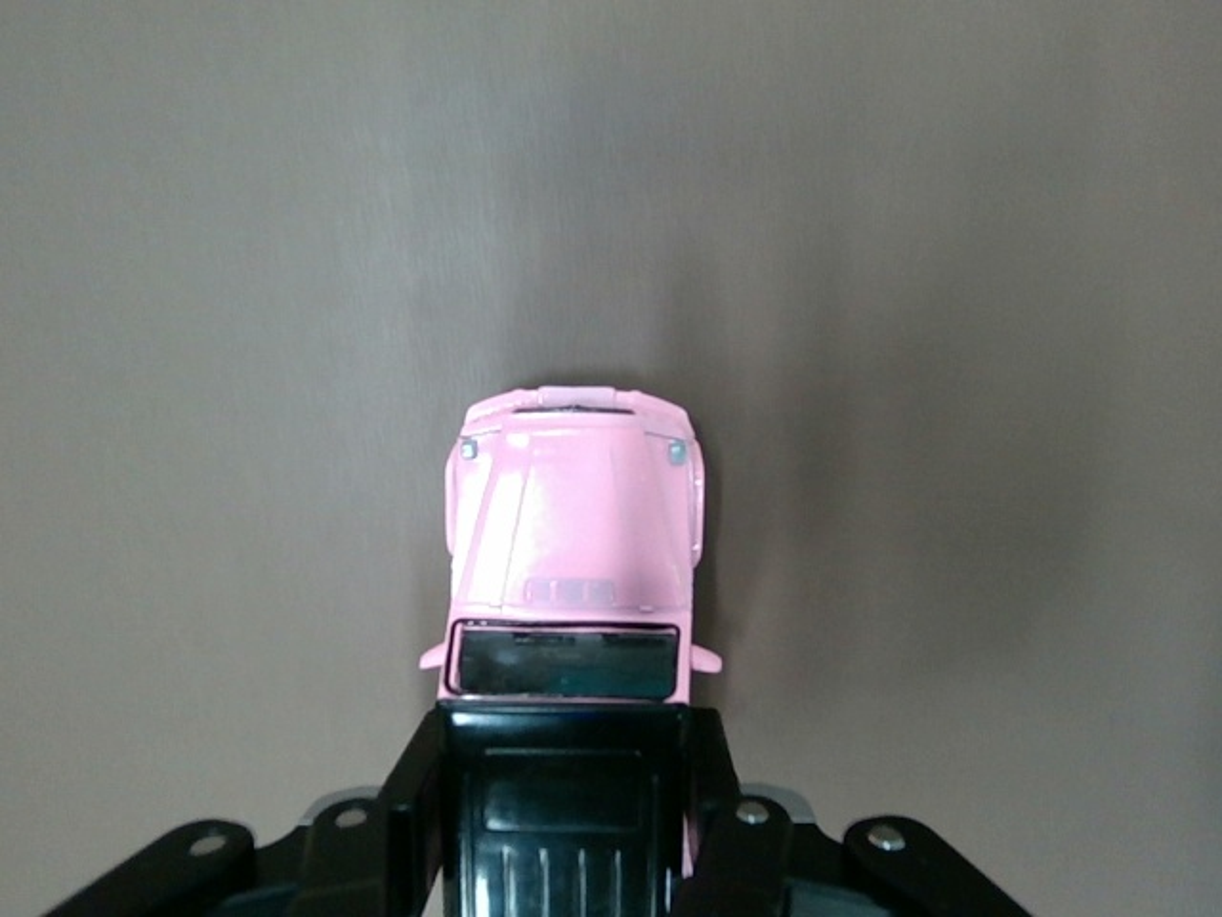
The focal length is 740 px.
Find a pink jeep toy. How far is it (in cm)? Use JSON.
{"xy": [575, 486], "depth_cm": 14.1}
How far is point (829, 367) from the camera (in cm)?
15.8
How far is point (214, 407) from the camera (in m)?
0.162
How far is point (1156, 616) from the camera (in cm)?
16.5
